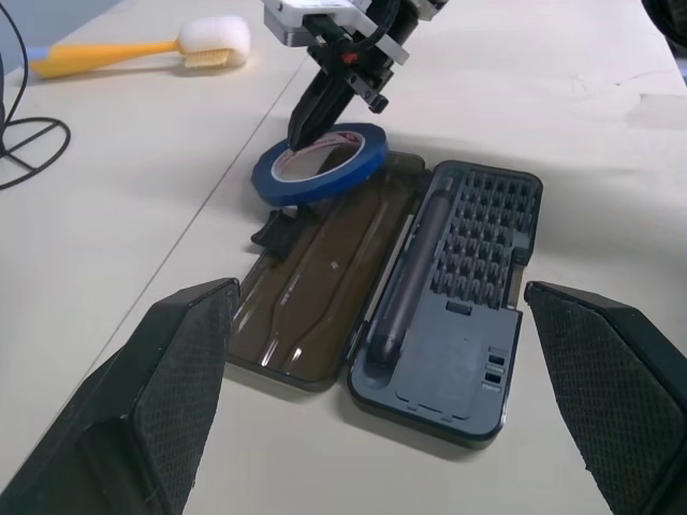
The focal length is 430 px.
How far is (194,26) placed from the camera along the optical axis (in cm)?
49.3

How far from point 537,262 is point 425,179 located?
10.3 centimetres

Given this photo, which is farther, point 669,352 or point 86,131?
point 86,131

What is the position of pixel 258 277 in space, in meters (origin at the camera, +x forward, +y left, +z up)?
(0.287, 0.057, -0.012)

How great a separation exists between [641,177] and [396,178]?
192mm

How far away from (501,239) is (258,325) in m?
0.166

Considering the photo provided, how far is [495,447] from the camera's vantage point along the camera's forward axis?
20.7 cm

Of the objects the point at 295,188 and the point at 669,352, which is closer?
the point at 669,352

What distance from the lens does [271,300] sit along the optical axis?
0.272 meters

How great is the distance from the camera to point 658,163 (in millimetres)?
343

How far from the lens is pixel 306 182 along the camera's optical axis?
322mm

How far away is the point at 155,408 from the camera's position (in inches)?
2.43

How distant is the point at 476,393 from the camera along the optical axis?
213mm

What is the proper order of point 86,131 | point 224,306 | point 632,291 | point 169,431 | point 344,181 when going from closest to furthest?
1. point 169,431
2. point 224,306
3. point 632,291
4. point 344,181
5. point 86,131

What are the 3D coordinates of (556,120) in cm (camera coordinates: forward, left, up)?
(39.3, -19.8, 12.9)

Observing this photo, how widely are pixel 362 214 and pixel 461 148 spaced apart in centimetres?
12.3

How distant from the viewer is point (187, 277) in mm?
302

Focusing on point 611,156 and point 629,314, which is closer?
point 629,314

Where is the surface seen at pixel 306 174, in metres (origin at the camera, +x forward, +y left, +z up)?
(0.355, 0.031, 0.070)

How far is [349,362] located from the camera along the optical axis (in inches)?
9.30

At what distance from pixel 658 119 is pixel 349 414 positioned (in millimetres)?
388

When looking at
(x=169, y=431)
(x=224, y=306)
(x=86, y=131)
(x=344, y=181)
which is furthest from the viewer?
(x=86, y=131)
